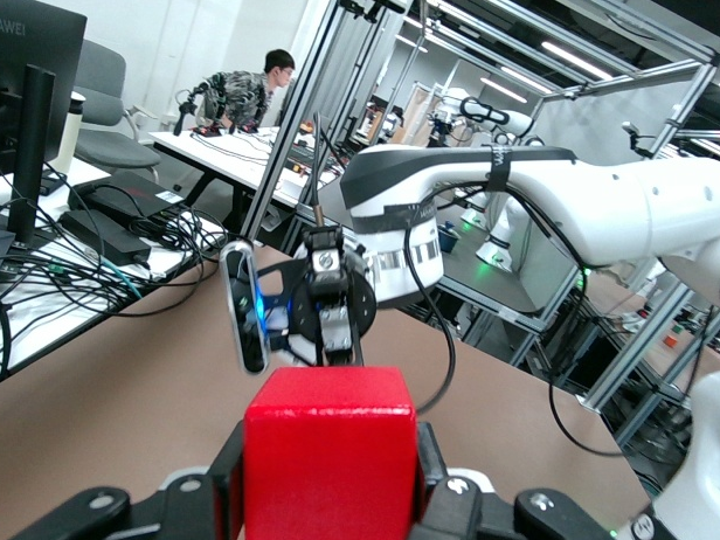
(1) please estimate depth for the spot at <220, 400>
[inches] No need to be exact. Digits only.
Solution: 29
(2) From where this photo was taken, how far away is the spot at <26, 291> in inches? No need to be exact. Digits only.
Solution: 30
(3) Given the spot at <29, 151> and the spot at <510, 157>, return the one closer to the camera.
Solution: spot at <510, 157>
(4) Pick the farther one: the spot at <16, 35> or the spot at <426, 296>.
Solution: spot at <16, 35>
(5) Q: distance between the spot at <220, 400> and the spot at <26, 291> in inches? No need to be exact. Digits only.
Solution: 15
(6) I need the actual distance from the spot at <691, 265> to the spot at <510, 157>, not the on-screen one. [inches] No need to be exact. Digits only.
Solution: 9
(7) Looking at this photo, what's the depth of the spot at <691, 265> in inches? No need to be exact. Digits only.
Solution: 18
